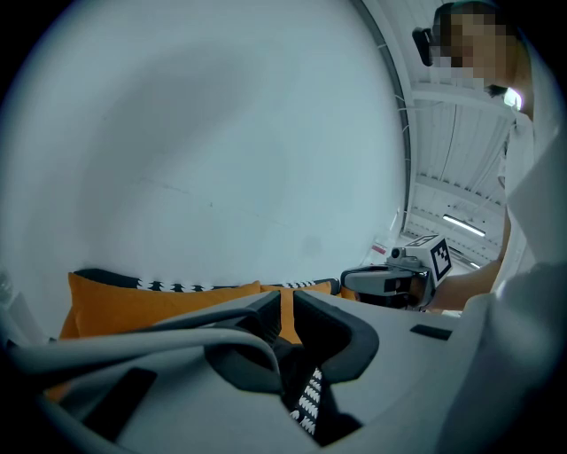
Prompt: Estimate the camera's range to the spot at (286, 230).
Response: 54.7 cm

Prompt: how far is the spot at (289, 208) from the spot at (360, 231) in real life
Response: 90.1 cm

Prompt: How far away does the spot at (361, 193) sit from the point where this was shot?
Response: 88.0 cm

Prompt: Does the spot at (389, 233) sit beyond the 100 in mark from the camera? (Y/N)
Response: N

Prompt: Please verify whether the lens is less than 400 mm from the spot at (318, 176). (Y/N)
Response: N

